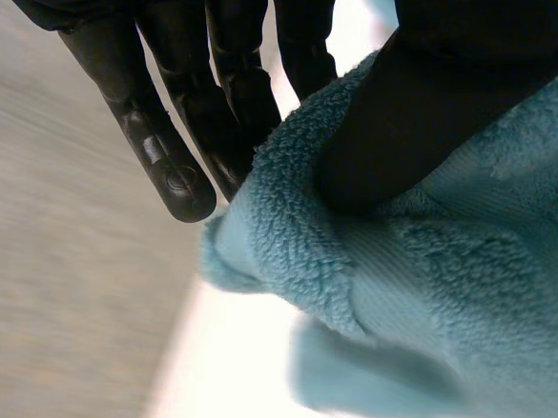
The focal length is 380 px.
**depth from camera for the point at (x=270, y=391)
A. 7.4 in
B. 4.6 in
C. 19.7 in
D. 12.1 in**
D.

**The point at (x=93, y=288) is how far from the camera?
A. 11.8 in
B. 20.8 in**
B.

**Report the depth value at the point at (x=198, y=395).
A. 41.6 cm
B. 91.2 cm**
A.

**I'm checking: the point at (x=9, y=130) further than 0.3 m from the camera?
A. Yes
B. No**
A.

